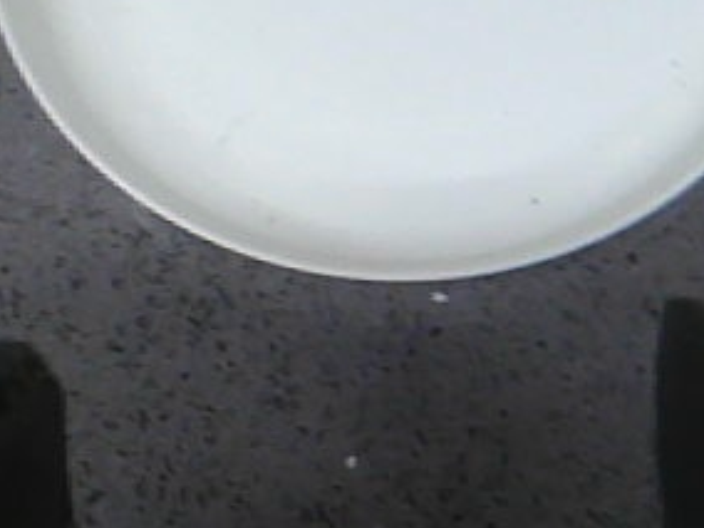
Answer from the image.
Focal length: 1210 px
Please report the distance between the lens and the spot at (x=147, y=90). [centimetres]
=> 26.7cm
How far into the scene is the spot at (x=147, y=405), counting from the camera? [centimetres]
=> 25.3cm
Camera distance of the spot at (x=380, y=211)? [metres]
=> 0.252m
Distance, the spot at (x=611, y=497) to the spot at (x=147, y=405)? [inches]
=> 3.7in
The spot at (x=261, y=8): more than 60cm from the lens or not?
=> no
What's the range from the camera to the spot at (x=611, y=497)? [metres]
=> 0.240m
